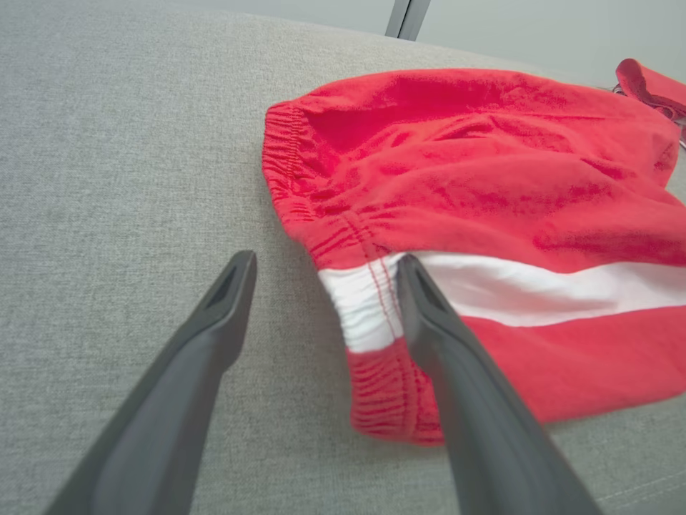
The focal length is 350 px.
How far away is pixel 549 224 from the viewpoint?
0.168m

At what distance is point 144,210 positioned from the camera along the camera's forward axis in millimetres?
163

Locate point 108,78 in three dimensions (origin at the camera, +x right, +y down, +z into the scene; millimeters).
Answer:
(-159, -122, 218)

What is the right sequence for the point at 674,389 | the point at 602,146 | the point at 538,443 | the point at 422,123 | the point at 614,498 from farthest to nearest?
the point at 602,146 → the point at 422,123 → the point at 614,498 → the point at 674,389 → the point at 538,443

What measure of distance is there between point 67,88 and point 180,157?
10.2 centimetres

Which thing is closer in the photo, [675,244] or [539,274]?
[539,274]

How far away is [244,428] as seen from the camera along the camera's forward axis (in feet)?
0.433

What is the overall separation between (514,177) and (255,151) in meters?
0.139

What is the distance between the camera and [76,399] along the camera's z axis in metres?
0.119

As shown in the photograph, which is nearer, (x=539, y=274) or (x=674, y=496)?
(x=539, y=274)

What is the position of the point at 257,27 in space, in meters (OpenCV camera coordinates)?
(-0.082, -0.224, 0.324)

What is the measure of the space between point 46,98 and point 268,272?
18.4 centimetres

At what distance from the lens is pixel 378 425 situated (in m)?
0.122

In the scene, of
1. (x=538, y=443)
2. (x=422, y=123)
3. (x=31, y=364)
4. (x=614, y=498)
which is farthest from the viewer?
(x=422, y=123)

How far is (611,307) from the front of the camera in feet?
0.532

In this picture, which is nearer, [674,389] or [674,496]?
[674,389]

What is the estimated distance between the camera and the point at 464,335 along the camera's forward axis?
0.258 feet

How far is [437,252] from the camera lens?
0.136 meters

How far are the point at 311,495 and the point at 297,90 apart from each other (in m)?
0.252

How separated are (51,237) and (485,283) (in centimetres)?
18.7

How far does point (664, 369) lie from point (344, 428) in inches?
5.36

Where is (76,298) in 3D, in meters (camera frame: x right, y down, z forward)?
(-0.109, 0.017, 0.134)

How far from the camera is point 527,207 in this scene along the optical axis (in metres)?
0.166
